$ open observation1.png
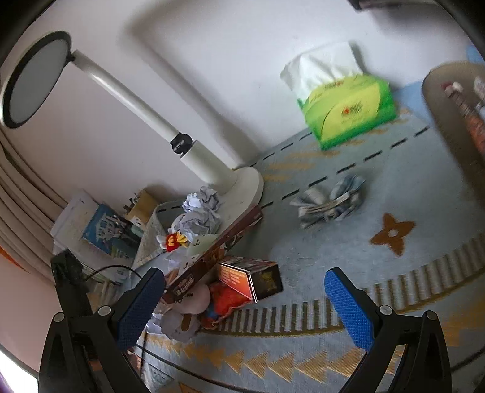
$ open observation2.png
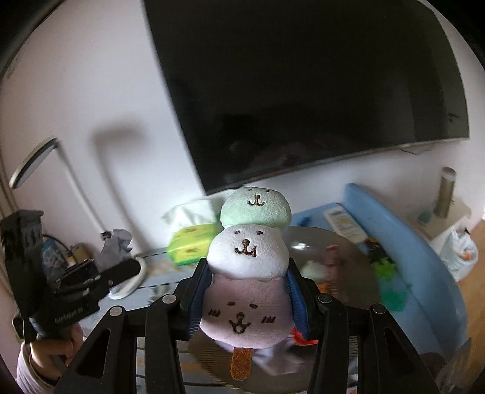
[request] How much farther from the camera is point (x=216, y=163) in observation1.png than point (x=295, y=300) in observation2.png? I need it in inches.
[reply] 9.0 in
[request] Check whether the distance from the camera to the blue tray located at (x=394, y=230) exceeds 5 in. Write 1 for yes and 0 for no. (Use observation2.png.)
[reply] 1
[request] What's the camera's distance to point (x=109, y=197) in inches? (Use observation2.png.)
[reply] 17.3 in
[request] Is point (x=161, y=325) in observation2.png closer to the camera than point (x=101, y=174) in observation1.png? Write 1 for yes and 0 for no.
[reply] 1
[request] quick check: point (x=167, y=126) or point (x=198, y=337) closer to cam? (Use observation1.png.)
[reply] point (x=198, y=337)
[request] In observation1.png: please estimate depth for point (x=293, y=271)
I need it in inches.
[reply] 6.7 in
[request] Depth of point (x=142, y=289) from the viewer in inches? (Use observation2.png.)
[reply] 14.2 in
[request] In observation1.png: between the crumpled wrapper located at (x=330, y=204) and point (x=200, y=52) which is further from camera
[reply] point (x=200, y=52)
